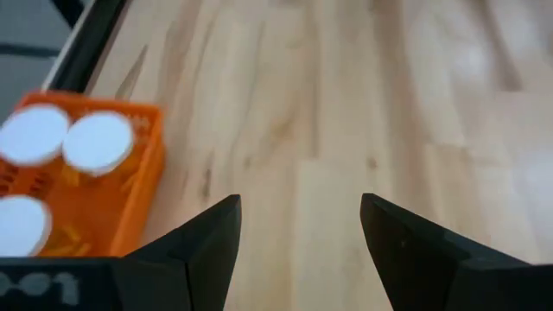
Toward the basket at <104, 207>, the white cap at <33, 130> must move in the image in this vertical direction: down.
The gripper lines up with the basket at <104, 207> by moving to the left.
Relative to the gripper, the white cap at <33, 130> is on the left.
